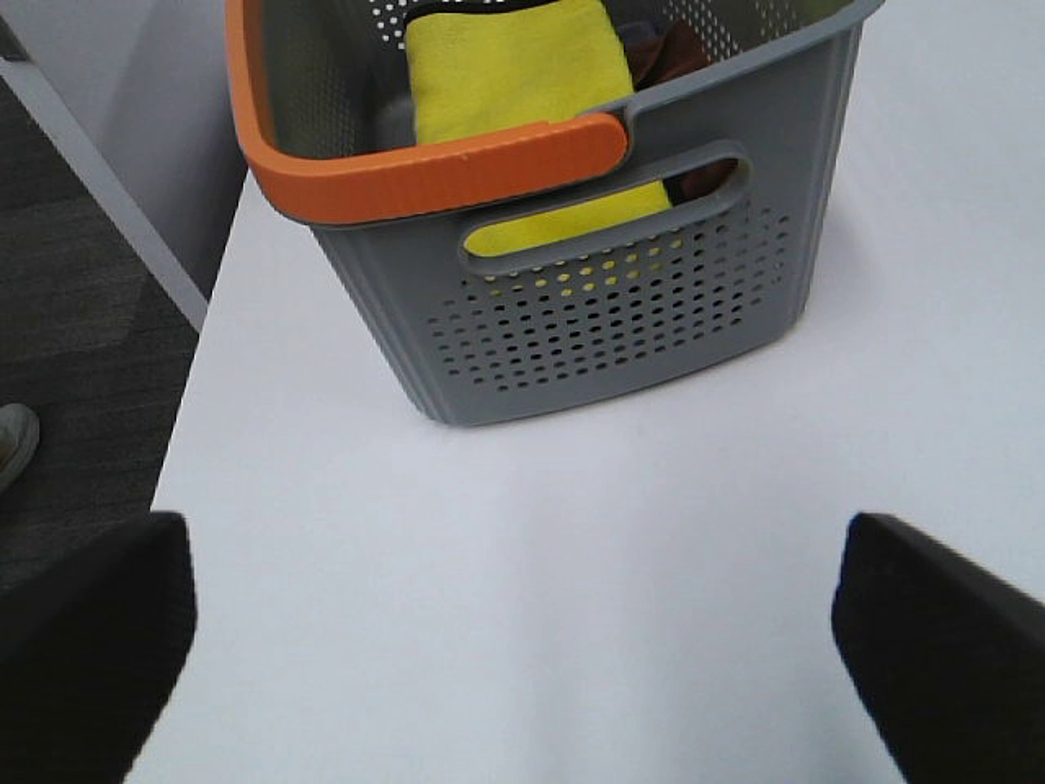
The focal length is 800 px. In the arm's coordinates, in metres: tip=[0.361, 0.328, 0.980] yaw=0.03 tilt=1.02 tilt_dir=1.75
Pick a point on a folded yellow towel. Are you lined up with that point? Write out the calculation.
Folded yellow towel: pixel (523, 100)
Spot straight below the gripper: below the picture
Error right in the picture ≈ -0.038 m
Error up in the picture ≈ 0.374 m
Picture right, in the arm's axes = (cos(yaw), sin(yaw)) = (cos(0.03), sin(0.03)) = (1.000, 0.030)
Picture up, in the arm's axes = (-sin(yaw), cos(yaw)) = (-0.030, 1.000)
Move = error right × picture right + error up × picture up = -0.038 × (1.000, 0.030) + 0.374 × (-0.030, 1.000) = (-0.049, 0.373) m
Goal = tip + move = (0.361, 0.328) + (-0.049, 0.373) = (0.312, 0.701) m
Length of the move = √((-0.049)² + 0.373²) = 0.376 m
Lined up (within 0.02 m)? 0.376 ≥ 0.02, so no
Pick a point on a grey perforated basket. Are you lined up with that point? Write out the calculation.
Grey perforated basket: pixel (604, 325)
Spot straight below the gripper: below the picture
Error right in the picture ≈ 0.000 m
Error up in the picture ≈ 0.193 m
Picture right, in the arm's axes = (cos(yaw), sin(yaw)) = (cos(0.03), sin(0.03)) = (1.000, 0.030)
Picture up, in the arm's axes = (-sin(yaw), cos(yaw)) = (-0.030, 1.000)
Move = error right × picture right + error up × picture up = 0.000 × (1.000, 0.030) + 0.193 × (-0.030, 1.000) = (-0.006, 0.193) m
Goal = tip + move = (0.361, 0.328) + (-0.006, 0.193) = (0.355, 0.521) m
Length of the move = √((-0.006)² + 0.193²) = 0.193 m
Lined up (within 0.02 m)? 0.193 ≥ 0.02, so no
